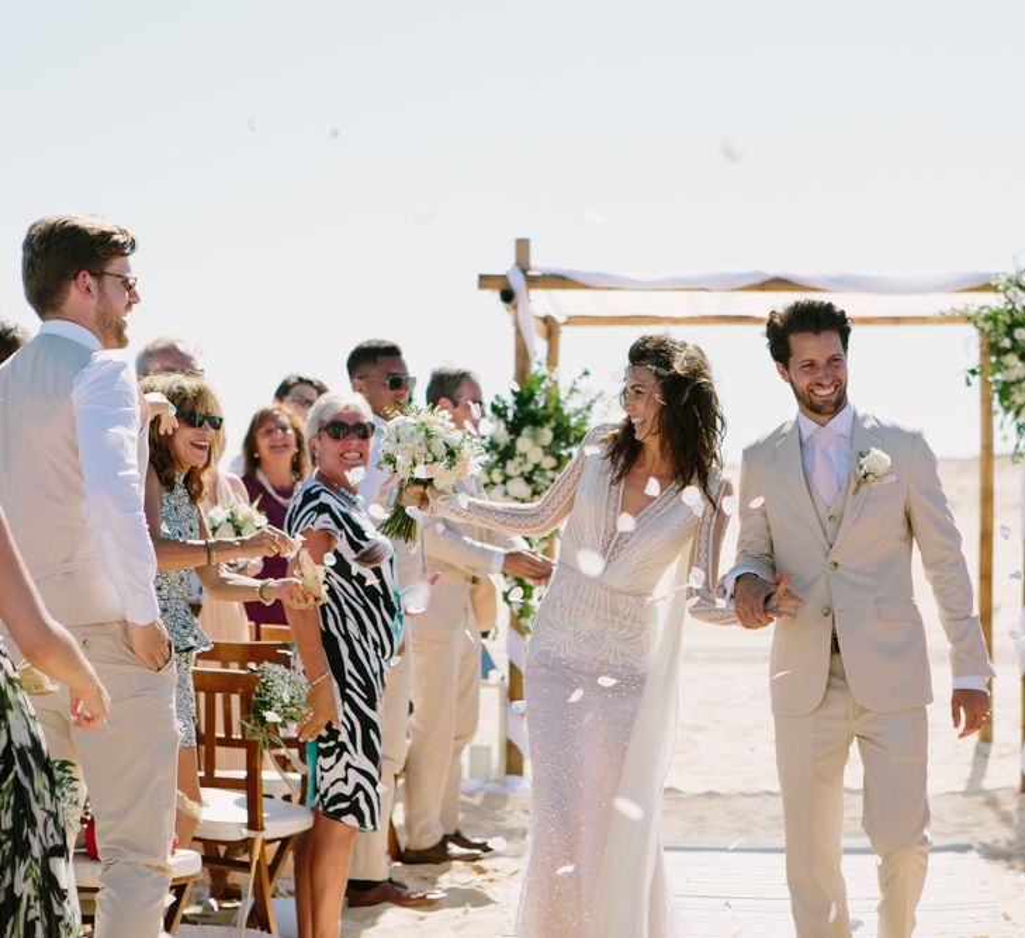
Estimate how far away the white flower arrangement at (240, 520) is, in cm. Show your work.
Edges: (206, 519), (267, 519)
True size ~ 26.5 cm
Apparent size = 267 - 206 = 61 px
Focal length ~ 1450 px
Depth = focal length * true size / apparent size = 1450 * 26.5 / 61 = 629.9 cm
